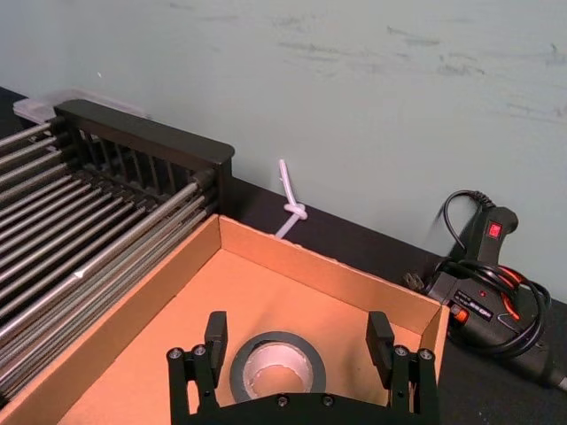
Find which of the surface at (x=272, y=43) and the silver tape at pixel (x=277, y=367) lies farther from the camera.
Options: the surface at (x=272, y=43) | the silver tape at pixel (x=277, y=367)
the surface at (x=272, y=43)
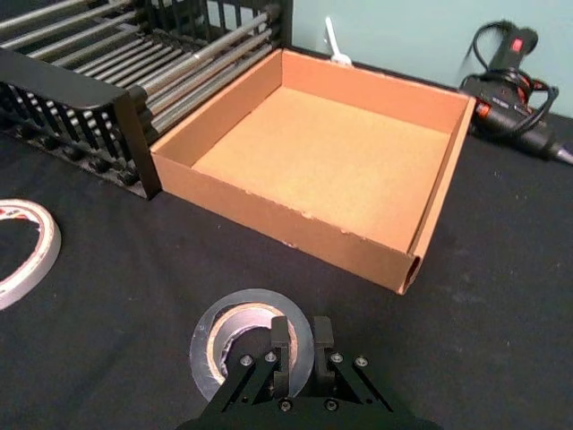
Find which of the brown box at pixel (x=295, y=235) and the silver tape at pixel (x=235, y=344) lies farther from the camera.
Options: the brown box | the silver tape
the brown box
